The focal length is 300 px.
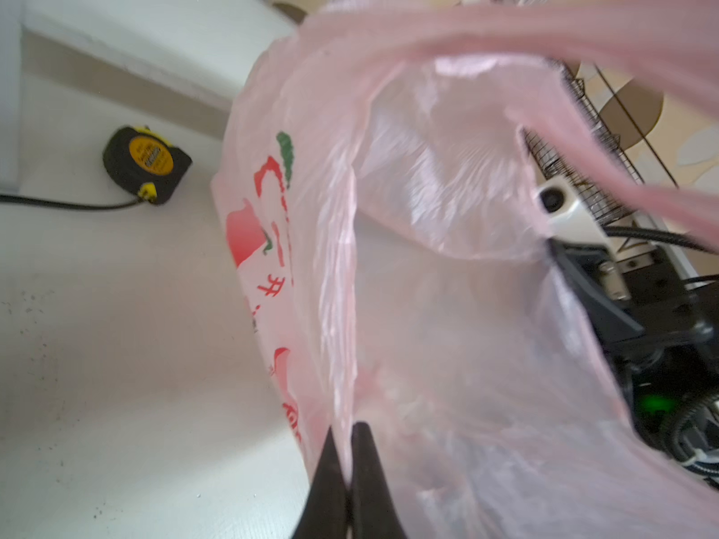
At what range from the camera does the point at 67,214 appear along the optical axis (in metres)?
0.265

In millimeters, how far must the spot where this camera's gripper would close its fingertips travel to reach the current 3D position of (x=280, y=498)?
276

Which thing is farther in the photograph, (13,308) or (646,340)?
(13,308)

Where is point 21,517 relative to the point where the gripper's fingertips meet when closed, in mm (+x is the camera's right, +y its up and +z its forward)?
(-213, -98, 91)

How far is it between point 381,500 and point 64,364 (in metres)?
0.287

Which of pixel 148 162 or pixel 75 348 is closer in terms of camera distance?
pixel 75 348

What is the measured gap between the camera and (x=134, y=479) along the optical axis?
23.0 cm

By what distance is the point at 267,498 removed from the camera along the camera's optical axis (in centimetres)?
29.3

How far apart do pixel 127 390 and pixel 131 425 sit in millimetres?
27

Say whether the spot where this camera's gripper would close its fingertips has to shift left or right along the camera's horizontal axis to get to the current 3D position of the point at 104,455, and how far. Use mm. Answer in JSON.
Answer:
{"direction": "left", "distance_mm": 191}

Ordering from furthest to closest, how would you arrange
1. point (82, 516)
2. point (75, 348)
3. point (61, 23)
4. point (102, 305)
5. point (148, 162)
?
point (148, 162), point (102, 305), point (75, 348), point (82, 516), point (61, 23)

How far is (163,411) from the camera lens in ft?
0.852

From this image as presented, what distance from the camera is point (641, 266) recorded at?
0.217 meters

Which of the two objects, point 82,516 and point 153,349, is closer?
point 82,516

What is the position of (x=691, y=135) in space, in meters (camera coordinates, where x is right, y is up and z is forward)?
(0.589, 0.222, 0.553)

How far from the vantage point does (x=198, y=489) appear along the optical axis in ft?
0.840

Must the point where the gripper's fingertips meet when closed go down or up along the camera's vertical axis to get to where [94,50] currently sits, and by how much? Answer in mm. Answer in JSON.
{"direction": "up", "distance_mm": 174}

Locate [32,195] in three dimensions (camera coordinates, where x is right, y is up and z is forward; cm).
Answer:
(-28.6, 6.1, 25.2)

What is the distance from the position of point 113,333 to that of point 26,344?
52mm

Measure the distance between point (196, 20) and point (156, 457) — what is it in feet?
1.125

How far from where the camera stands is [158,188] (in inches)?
12.17

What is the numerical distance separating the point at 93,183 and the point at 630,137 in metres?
0.857

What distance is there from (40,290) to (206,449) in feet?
0.607

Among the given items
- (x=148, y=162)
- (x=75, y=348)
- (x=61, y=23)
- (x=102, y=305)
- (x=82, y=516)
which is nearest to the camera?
(x=61, y=23)

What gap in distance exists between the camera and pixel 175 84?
20.9cm

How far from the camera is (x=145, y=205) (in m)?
0.319

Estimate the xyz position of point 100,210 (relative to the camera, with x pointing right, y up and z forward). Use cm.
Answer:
(-25.4, 5.4, 28.5)
